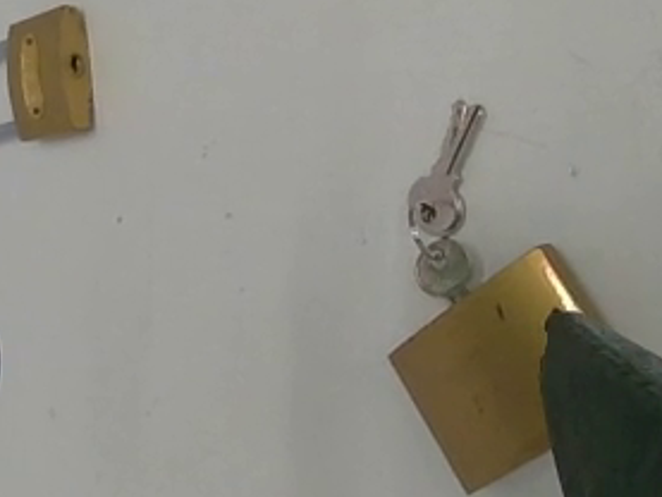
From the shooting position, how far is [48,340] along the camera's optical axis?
0.462m

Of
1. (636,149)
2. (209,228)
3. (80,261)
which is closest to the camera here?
(636,149)

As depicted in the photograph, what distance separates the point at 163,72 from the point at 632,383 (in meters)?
0.307

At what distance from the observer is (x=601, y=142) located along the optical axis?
0.270m

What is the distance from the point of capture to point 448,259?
0.299 metres

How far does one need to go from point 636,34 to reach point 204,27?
175mm

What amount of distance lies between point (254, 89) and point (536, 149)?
0.391 feet

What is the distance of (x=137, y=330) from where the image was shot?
41.5 cm

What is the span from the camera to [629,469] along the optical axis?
4.48 inches

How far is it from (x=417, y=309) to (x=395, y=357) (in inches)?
0.77

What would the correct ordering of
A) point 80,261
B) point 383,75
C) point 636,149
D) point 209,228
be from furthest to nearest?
point 80,261, point 209,228, point 383,75, point 636,149

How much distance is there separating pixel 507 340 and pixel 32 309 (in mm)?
279

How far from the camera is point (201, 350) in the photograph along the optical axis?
0.389m

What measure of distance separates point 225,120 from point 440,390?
14.0 cm

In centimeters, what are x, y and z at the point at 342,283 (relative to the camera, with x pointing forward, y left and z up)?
(33.6, -0.4, -1.2)

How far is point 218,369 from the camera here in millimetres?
383

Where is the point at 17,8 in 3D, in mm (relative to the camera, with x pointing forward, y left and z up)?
(454, 156, 120)

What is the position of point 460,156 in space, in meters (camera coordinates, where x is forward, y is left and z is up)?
(0.299, -0.040, 0.029)

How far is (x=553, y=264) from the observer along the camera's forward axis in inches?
10.69

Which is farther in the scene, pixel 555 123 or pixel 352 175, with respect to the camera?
pixel 352 175

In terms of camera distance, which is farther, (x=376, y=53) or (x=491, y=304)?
(x=376, y=53)

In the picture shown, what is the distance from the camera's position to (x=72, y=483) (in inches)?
18.14

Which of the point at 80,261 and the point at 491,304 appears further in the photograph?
the point at 80,261
